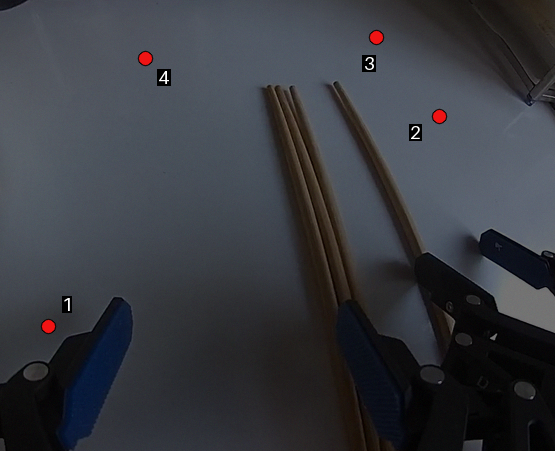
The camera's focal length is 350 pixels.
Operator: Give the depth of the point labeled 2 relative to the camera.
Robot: 23.5 cm
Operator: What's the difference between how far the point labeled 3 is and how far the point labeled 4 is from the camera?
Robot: 5.7 cm
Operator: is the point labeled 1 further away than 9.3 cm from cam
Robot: Yes
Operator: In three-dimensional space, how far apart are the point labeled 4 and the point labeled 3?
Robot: 18.9 cm
